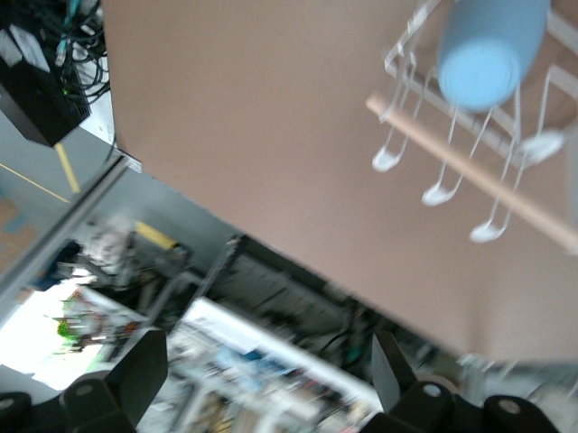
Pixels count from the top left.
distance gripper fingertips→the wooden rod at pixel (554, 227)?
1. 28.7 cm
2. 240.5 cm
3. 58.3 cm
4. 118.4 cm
1. 28.7 cm
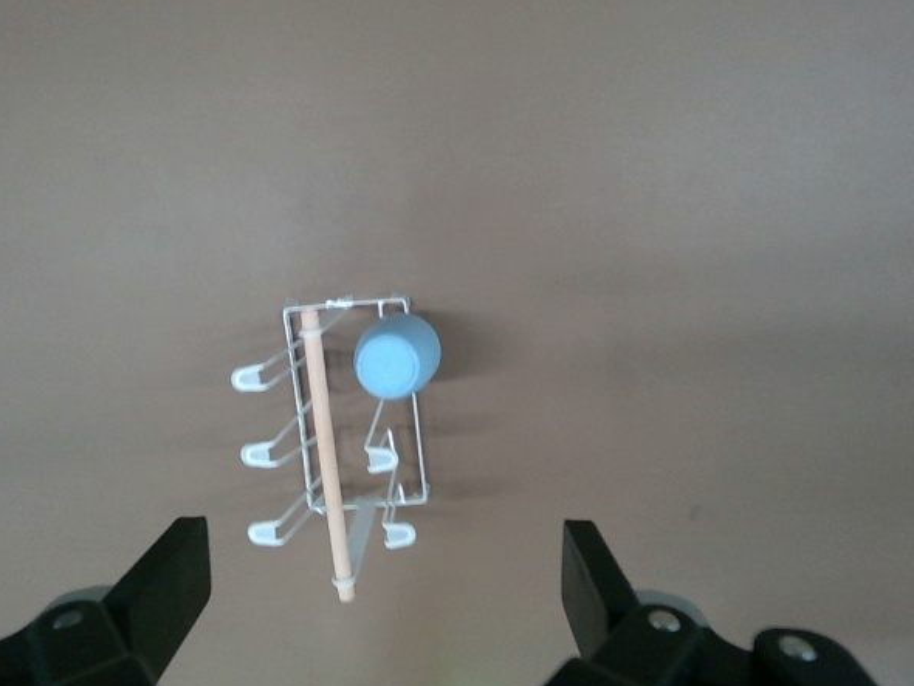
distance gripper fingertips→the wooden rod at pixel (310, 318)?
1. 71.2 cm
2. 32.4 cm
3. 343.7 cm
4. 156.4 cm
2. 32.4 cm
